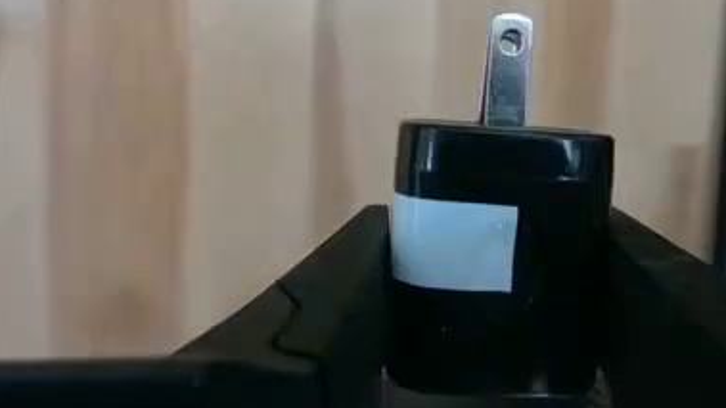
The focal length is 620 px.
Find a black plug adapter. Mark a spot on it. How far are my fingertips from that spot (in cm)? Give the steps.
Where the fingertips would meet: pixel (488, 233), depth ≈ 11.0 cm
Black plug adapter: pixel (497, 244), depth ≈ 8.8 cm
Ahead = object depth - fingertip depth = 8.8 - 11.0 = -2.2 cm
Right of the fingertips ≈ -0.1 cm
Down from the fingertips ≈ -0.2 cm
Distance = sqrt(ahead^2 + right^2 + down^2) = sqrt((-2.2)^2 + (-0.1)^2 + (-0.2)^2) = 2.2 cm
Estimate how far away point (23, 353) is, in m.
0.20
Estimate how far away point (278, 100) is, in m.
0.22
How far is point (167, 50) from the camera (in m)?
0.21
